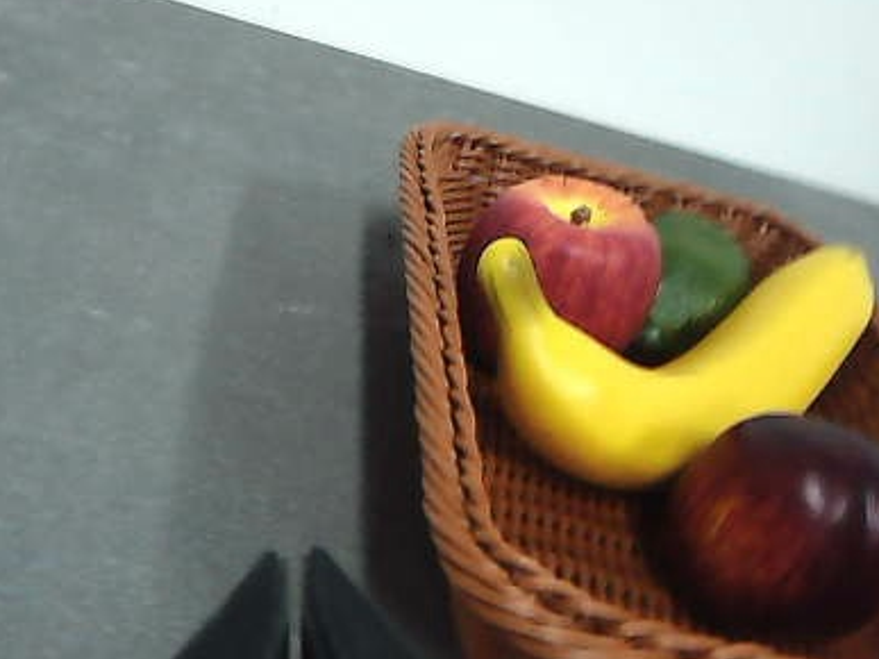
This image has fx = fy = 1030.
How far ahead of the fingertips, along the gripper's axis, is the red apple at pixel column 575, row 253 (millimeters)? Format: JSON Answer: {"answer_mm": 227}
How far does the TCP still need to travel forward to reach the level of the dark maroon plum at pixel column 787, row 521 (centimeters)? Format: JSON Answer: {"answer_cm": 13.6}
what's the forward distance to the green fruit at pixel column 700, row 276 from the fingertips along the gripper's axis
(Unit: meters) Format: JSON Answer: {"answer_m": 0.272}
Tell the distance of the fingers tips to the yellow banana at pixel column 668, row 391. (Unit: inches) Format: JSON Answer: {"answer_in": 9.1}
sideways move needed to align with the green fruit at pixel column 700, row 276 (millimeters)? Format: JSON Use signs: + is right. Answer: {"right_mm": 153}
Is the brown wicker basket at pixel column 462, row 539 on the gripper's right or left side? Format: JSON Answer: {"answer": "right"}
